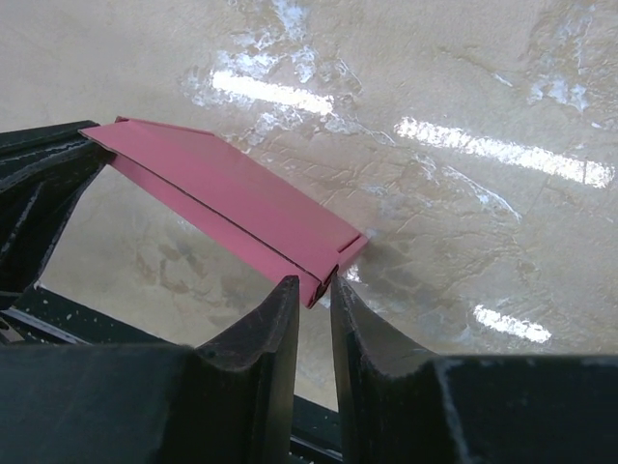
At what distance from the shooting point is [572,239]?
0.208m

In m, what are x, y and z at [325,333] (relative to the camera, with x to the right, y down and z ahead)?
(0.006, 0.063, 0.252)

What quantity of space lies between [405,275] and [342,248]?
0.216ft

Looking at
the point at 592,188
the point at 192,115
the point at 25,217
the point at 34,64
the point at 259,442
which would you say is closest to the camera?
the point at 259,442

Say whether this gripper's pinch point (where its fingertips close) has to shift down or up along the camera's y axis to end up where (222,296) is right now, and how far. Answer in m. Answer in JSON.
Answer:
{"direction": "down", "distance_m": 0.023}

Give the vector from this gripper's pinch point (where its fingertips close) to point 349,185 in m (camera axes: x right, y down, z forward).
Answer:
(0.021, -0.051, 0.087)

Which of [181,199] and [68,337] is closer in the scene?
[181,199]

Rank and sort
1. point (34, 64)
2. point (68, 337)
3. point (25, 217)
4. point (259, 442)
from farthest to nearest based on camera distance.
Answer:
point (68, 337) > point (34, 64) > point (25, 217) > point (259, 442)

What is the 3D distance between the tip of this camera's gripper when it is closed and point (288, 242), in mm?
25

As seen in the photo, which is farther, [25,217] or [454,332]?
[454,332]

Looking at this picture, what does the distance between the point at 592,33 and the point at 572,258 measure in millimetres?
118

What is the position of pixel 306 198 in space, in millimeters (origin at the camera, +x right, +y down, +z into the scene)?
(-6, -24, 237)

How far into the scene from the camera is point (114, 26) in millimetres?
266

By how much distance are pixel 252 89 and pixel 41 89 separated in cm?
17.7

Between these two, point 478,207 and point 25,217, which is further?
point 478,207

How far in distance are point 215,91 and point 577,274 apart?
0.246 meters

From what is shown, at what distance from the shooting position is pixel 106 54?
0.885 ft

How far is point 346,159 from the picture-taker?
0.235m

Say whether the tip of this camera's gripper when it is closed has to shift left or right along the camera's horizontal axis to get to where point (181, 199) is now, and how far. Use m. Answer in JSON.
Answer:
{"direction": "left", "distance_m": 0.060}

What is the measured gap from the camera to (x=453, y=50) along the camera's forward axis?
0.695 feet

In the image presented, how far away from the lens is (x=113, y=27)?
0.872 ft

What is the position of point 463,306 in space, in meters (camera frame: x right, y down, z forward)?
(0.088, 0.041, 0.227)

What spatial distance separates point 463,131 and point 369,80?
0.207ft

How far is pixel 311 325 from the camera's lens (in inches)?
9.99

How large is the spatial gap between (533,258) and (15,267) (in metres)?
0.259

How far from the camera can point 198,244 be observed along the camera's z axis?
26.8 cm

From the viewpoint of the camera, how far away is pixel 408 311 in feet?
0.774
